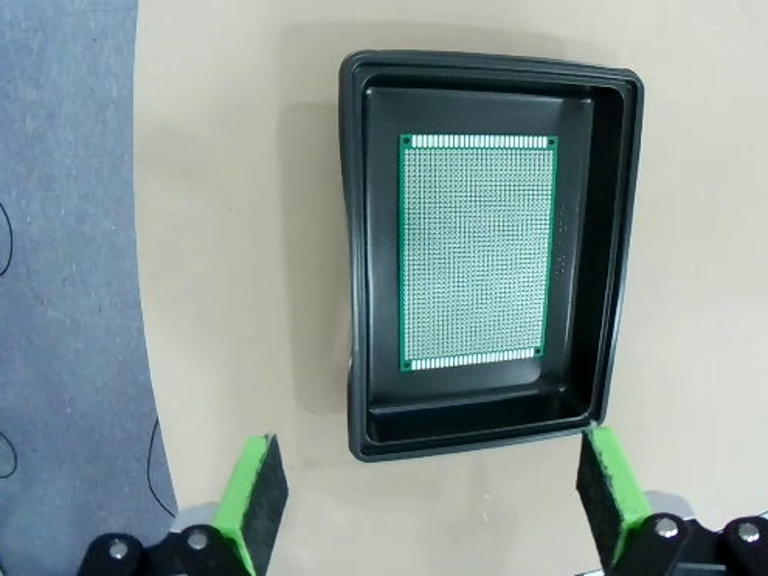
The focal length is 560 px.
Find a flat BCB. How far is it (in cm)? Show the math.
Location: (475, 249)
Edges: (478, 135), (478, 364)
Apparent size = 364 − 135 = 229 px
Physical size ≈ 11.7 cm
Distance = focal length × physical size ÷ apparent size = 560 × 11.7 ÷ 229 = 28.6 cm
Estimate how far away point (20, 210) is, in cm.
94.8
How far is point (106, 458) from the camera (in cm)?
115.6
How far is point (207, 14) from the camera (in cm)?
21.3
